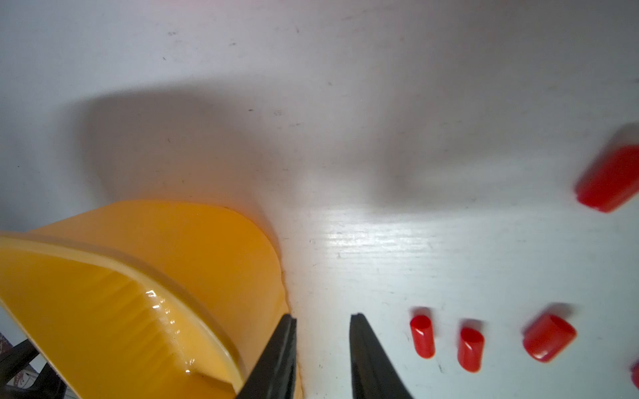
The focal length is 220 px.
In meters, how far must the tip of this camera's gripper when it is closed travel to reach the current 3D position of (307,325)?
0.08

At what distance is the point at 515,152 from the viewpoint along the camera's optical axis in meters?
0.09

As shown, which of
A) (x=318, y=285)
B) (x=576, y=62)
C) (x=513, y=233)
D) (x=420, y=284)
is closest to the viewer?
(x=576, y=62)

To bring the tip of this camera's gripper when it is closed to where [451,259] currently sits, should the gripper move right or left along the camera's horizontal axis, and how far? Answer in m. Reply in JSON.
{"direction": "right", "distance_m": 0.067}

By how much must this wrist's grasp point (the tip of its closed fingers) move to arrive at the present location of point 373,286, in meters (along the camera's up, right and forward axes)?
(0.001, 0.032, 0.040)

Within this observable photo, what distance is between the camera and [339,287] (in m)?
0.14

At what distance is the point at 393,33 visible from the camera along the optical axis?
0.280 feet

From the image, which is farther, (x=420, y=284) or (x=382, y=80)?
(x=420, y=284)

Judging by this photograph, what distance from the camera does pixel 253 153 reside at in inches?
4.79

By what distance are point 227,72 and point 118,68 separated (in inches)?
2.77

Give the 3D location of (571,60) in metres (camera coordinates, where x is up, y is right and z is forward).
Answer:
(0.043, 0.085, 0.075)

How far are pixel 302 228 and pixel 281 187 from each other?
1.04 inches

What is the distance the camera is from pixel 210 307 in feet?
0.29

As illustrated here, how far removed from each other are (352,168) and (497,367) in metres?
0.14

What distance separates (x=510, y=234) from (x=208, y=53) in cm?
16.2

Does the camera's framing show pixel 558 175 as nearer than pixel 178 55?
Yes

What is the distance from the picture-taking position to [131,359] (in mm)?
192

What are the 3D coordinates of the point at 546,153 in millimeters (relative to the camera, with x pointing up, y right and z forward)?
(16, 88, 87)

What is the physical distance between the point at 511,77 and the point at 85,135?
0.24 m

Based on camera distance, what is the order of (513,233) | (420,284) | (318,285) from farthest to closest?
(318,285)
(420,284)
(513,233)

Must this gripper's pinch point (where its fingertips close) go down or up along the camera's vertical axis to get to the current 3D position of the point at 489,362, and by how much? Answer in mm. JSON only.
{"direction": "down", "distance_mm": 41}

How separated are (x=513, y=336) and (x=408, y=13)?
158 millimetres

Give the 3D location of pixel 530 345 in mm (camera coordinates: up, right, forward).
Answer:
(-71, 110, 116)

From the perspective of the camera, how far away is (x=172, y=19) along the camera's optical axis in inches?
4.17

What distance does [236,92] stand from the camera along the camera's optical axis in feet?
0.36

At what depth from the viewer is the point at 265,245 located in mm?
138

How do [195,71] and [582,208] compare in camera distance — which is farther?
[195,71]
